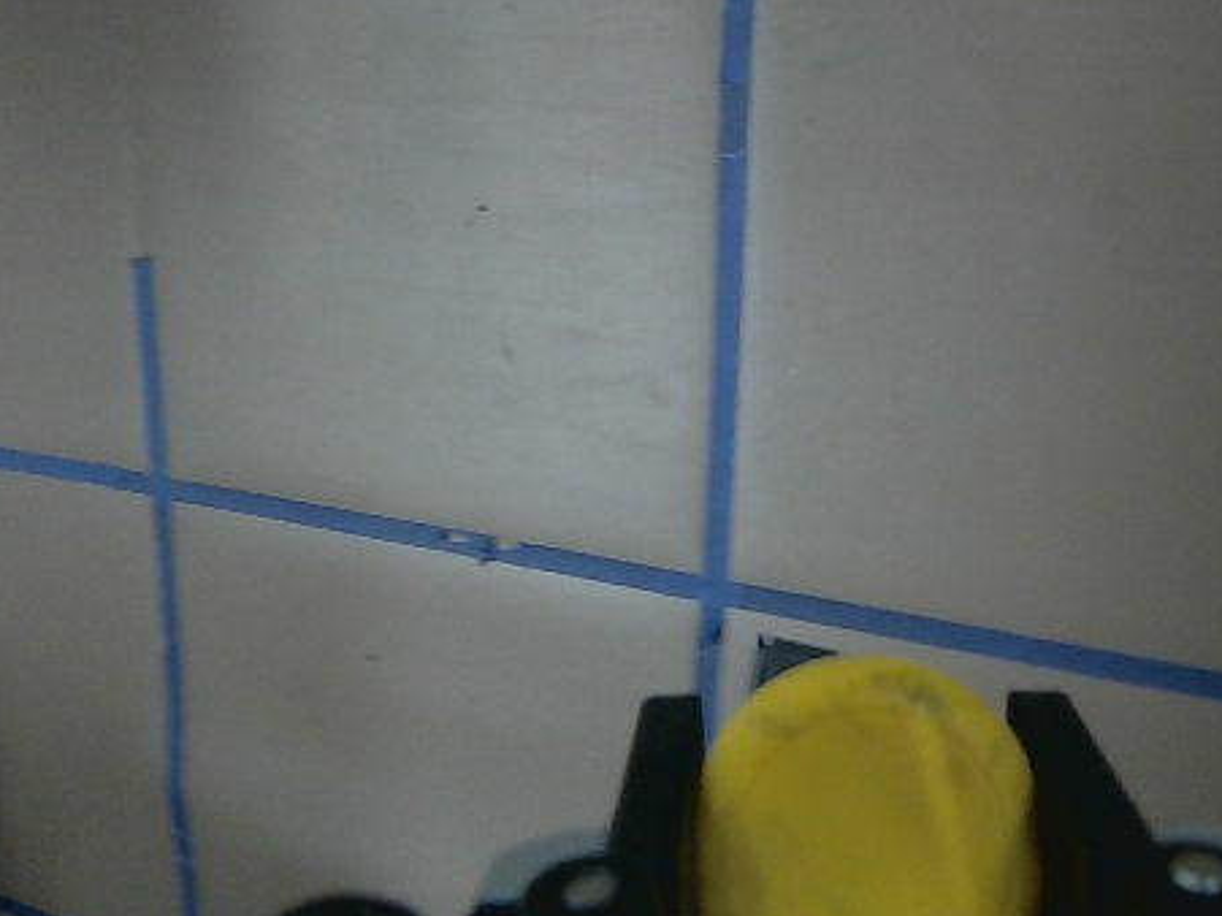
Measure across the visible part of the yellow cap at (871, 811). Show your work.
Actual size ≈ 3.5 cm
Edge pixels: (703, 811), (1030, 811)
Size in pixels = 1030 - 703 = 327 px
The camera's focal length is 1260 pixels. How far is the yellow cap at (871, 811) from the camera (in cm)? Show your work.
Depth = focal length × actual size / size in pixels = 1260 × 3.5 / 327 = 13.5 cm
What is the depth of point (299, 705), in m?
0.529
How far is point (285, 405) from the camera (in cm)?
49.4
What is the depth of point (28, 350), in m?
0.532
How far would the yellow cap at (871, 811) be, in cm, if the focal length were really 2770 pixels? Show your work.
Depth = focal length × actual size / size in pixels = 2770 × 3.5 / 327 = 29.6 cm
